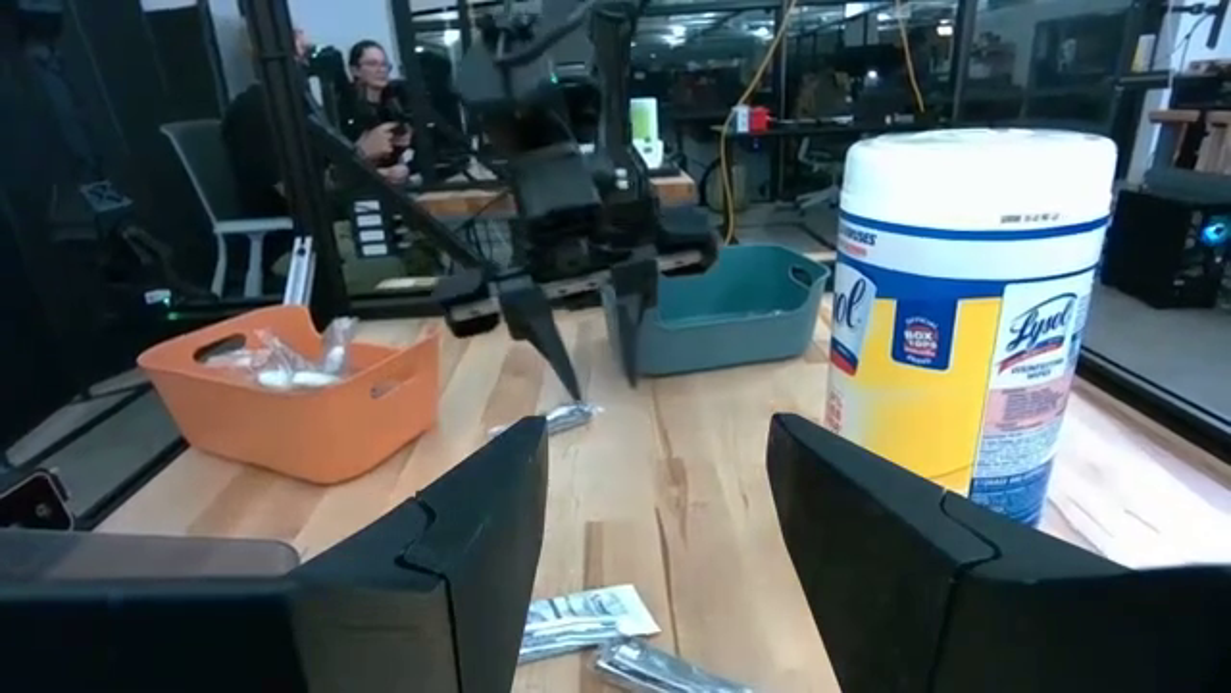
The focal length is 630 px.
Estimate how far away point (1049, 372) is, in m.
0.24
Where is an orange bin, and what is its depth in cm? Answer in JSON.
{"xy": [314, 434], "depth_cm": 41.1}
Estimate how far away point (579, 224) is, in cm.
38.9
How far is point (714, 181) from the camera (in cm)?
360.7
